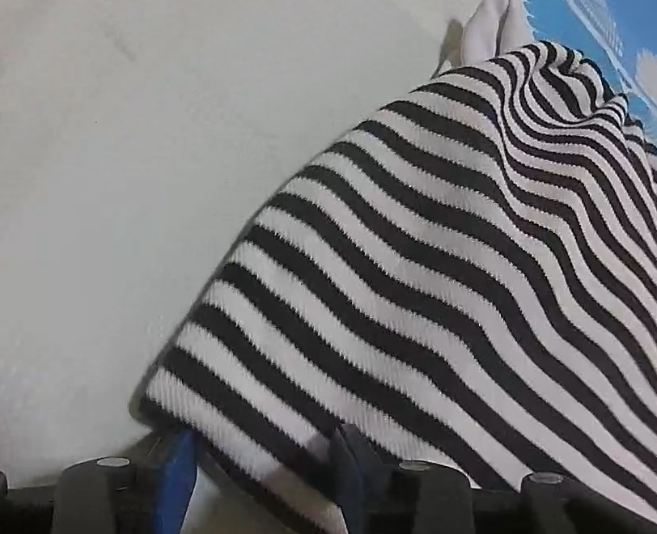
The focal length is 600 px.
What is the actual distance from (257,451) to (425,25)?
0.655 feet

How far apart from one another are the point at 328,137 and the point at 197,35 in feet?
0.18

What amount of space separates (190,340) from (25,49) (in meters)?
0.09

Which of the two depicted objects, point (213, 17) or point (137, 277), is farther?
point (213, 17)

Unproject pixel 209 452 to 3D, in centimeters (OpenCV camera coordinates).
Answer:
(-2.7, 4.3, 13.5)

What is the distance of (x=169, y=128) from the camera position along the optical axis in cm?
16.3

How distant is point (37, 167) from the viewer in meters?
0.14

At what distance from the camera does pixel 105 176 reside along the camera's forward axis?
147mm

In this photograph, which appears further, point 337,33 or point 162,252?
point 337,33

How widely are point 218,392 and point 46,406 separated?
40 millimetres

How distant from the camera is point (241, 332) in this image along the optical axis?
0.14 meters

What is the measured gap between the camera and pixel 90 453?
0.413ft

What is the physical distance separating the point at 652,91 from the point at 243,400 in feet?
1.54

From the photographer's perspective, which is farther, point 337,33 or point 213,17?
point 337,33

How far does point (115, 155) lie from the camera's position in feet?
0.49

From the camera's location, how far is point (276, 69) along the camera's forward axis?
0.631ft

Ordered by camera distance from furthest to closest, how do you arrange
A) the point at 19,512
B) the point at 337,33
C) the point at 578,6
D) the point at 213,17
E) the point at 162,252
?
the point at 578,6
the point at 337,33
the point at 213,17
the point at 162,252
the point at 19,512

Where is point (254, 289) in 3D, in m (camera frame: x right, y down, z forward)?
(-0.018, 0.006, 0.151)

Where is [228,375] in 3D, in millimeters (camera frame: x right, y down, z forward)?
(-23, 25, 140)

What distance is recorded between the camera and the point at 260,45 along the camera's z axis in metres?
0.19

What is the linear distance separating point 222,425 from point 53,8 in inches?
4.97

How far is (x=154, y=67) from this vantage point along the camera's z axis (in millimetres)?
165

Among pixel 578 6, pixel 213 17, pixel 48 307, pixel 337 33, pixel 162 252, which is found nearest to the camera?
pixel 48 307
